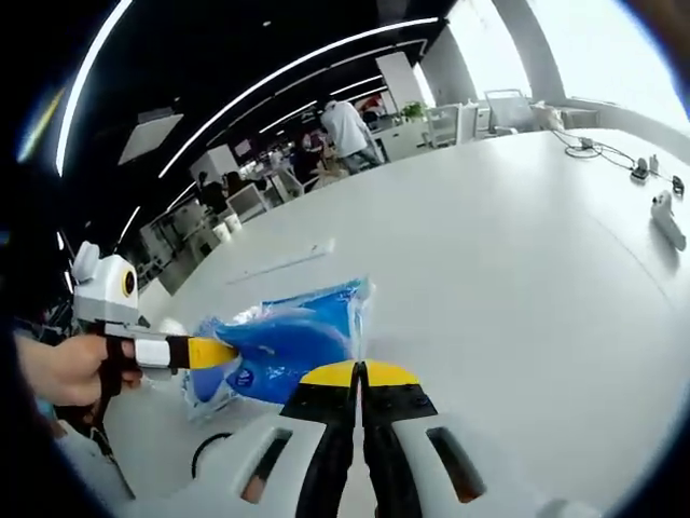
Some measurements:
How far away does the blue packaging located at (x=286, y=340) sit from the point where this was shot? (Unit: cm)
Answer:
15.0 cm
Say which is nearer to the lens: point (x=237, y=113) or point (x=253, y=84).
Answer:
point (x=253, y=84)
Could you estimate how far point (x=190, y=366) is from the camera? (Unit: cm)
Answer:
13.5 cm
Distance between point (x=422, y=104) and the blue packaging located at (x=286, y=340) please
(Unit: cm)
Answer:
352.9 cm
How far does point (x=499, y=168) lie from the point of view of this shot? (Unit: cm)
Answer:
44.0 cm
